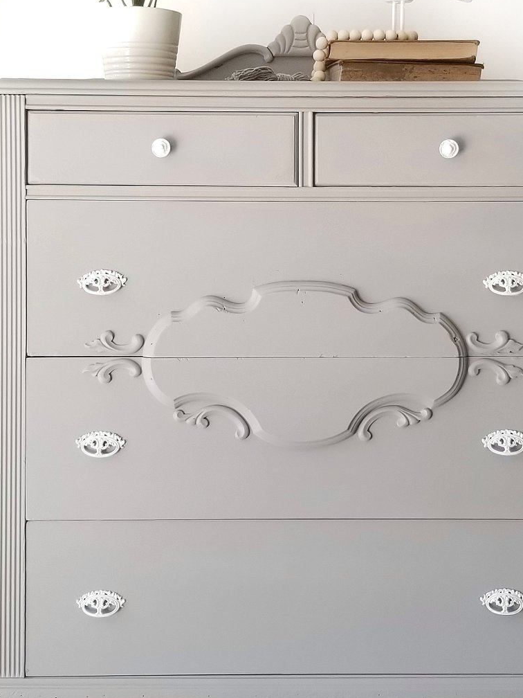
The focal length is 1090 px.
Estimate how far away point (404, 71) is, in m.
1.867
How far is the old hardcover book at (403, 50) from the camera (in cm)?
185.7
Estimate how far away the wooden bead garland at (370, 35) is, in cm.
189.7
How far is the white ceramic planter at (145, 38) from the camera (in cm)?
197.1
